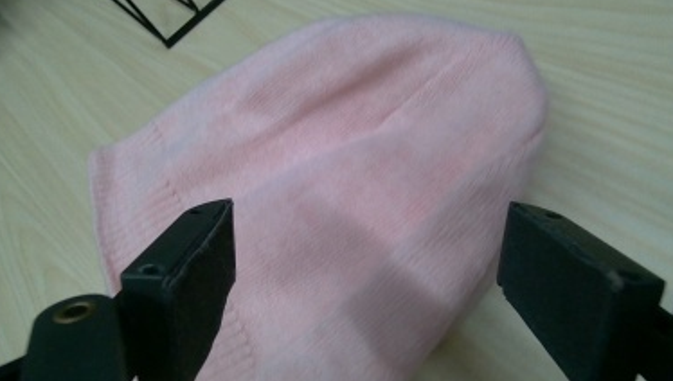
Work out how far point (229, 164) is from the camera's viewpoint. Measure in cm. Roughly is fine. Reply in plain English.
Point (229, 164) is at a depth of 19 cm.

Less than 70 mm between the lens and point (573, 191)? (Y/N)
N

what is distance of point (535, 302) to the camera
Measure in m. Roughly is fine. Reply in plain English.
From the viewpoint of this photo, point (535, 302) is 0.08 m away.

